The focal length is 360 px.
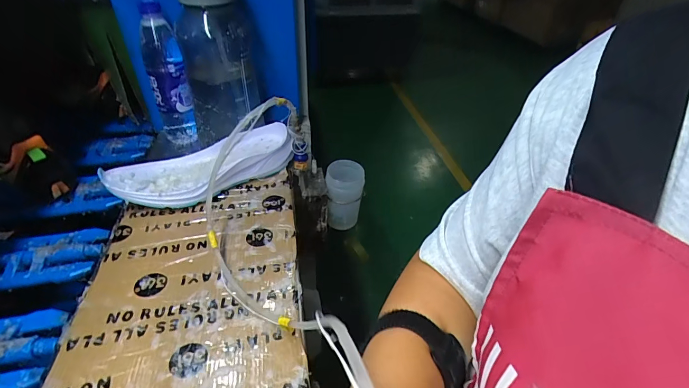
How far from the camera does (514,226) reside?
0.234 metres

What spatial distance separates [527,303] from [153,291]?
1.243 ft

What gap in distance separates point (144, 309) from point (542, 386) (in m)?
0.374

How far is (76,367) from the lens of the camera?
0.332m

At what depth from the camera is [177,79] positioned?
23.05 inches

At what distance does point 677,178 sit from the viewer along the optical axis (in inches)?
5.98

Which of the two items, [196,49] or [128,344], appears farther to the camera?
[196,49]

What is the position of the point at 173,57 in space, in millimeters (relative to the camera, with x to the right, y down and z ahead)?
(-271, -216, 570)

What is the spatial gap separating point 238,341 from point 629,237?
32.7 cm

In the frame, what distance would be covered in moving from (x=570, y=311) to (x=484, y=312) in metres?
0.060

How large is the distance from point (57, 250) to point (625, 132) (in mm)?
620

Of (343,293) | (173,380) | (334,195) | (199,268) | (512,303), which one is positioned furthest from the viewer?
(343,293)

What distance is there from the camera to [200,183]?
0.511 m

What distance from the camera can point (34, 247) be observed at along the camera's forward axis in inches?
19.30

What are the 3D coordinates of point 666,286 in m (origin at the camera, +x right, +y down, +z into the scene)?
(0.126, 0.036, 0.140)

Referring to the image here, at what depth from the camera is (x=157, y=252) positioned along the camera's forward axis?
44.3 cm

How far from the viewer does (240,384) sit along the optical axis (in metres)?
0.324

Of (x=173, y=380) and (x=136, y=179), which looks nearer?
(x=173, y=380)

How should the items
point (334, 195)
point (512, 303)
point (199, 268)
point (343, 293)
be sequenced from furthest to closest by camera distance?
point (343, 293) > point (334, 195) > point (199, 268) > point (512, 303)

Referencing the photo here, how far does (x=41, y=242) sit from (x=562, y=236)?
62.0cm

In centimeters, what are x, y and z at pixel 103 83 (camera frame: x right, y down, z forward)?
(-48.2, -22.0, 72.0)

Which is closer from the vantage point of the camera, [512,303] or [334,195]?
[512,303]

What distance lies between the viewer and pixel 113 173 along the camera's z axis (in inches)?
19.88
